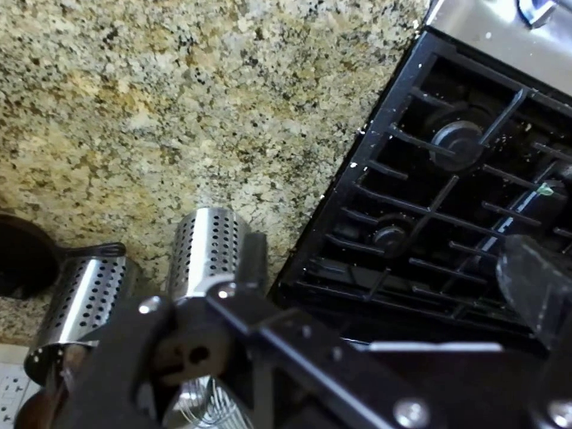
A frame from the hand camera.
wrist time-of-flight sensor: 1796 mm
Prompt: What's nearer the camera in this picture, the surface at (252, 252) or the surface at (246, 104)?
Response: The surface at (252, 252).

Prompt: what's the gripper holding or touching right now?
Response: nothing that i can see

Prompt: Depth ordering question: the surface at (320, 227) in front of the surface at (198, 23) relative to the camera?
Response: No.

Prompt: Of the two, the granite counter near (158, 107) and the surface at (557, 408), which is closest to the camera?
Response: The surface at (557, 408).

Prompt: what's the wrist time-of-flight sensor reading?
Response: it's reading 1796 mm.

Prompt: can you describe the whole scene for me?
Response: it's a kitchen seen from above, with a speckled tan and black granite counter next to a black stovetop with metal grates. two perforated metal holders stand on the left, with what look like utensils in them. dark gripper parts cover much of the bottom of the view.

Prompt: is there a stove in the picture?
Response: yes, there's a black stovetop with grates on the right.

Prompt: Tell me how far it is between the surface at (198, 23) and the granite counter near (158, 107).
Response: About 0.120 metres.

